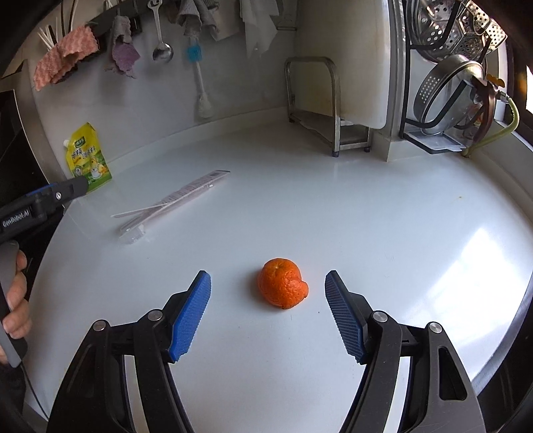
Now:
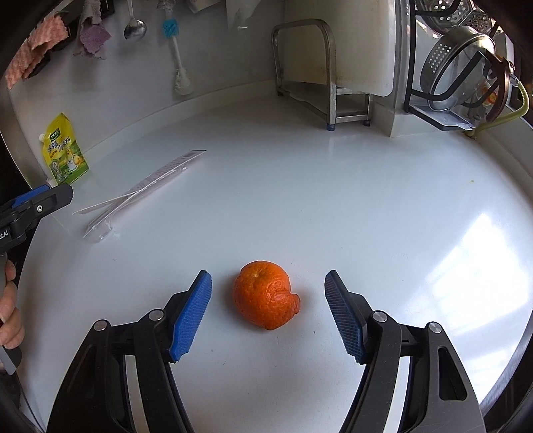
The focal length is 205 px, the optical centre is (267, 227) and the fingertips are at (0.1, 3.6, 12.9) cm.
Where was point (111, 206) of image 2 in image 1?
[143, 213]
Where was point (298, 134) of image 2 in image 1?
[308, 159]
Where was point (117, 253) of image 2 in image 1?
[152, 253]
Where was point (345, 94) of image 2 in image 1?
[348, 125]
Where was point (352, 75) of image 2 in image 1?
[353, 109]
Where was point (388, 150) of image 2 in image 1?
[385, 173]
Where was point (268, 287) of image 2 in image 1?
[286, 275]
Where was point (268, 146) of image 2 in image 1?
[282, 170]
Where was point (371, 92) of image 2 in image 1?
[369, 126]
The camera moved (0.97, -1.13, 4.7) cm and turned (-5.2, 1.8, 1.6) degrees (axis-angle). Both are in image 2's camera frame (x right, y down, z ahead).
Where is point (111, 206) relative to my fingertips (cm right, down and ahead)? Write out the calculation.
In image 1: (143, 213)
Lens distortion: too large to triangulate
Estimated depth ≈ 21.9 cm
Right of the camera ≈ -21.3 cm
Down from the camera ≈ -2.9 cm
From the fingertips = (right, down, depth) - fingertips = (-21.3, -2.9, 21.9) - (0.1, 3.6, 12.9) = (-21.4, -6.5, 9.0) cm
Would the fingertips close on that exact spot? no
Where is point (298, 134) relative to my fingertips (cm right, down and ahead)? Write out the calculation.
In image 1: (308, 159)
Lens distortion: small
Corrected for the turn = (308, 159) rotated by (5.2, -1.8, -1.6) degrees = (300, 137)
Shift in y = 137 - 134 = 3 px, too small to triangulate
Estimated depth ≈ 26.1 cm
Right of the camera ≈ 4.3 cm
Down from the camera ≈ -12.8 cm
From the fingertips = (right, down, depth) - fingertips = (4.3, -12.8, 26.1) - (0.1, 3.6, 12.9) = (4.2, -16.4, 13.2) cm
Would the fingertips close on that exact spot? no
